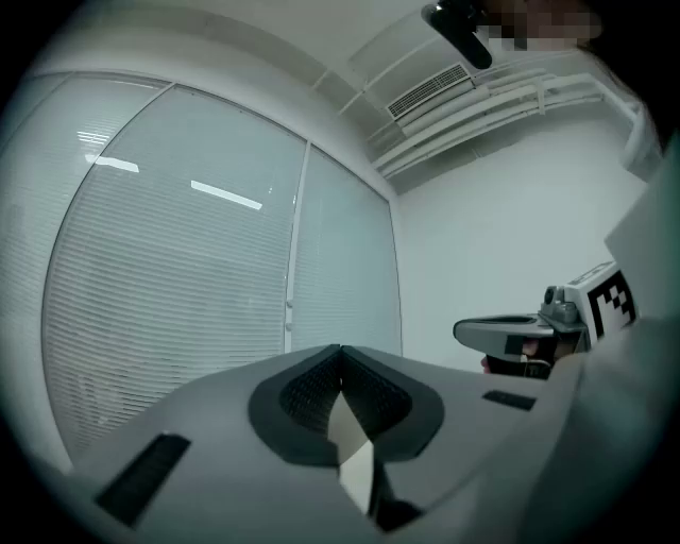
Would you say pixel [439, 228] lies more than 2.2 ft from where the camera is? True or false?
true

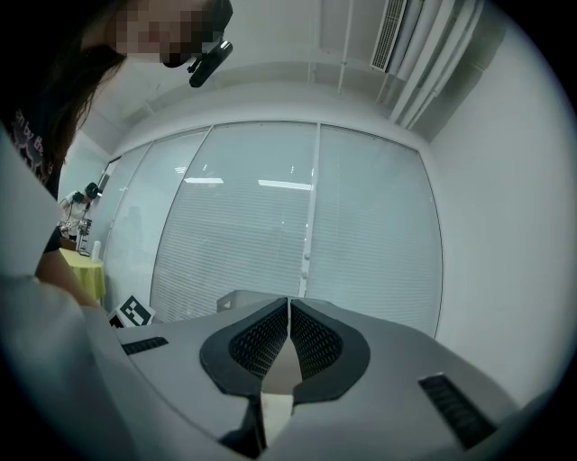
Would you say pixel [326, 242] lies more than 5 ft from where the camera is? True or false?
false

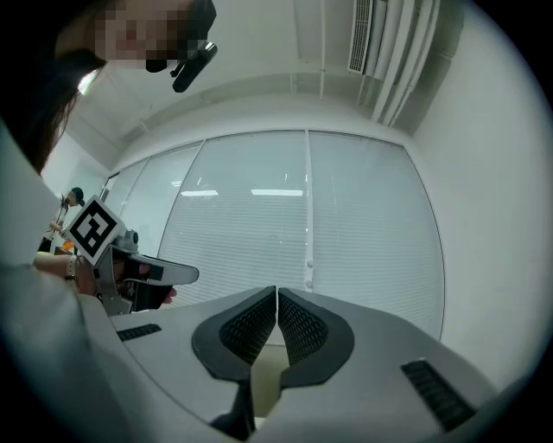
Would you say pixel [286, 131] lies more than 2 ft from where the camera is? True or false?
true

